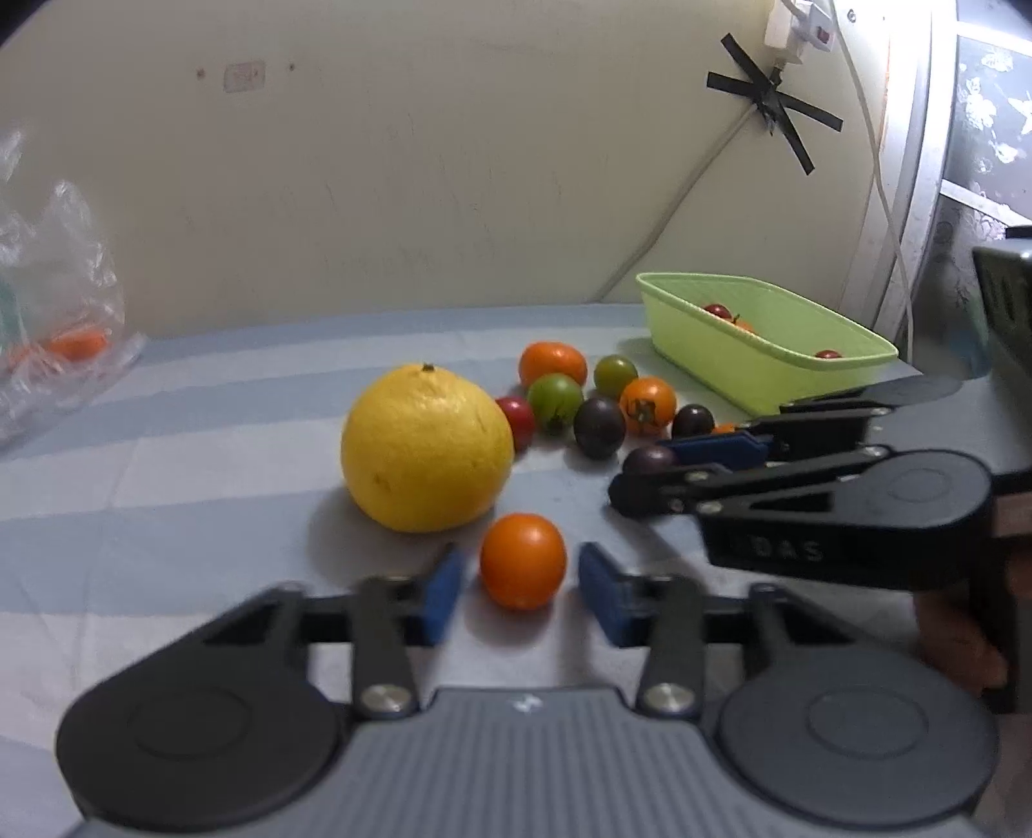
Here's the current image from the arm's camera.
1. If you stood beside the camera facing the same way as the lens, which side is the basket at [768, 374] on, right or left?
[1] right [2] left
1
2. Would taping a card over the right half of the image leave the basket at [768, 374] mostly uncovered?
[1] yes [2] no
2
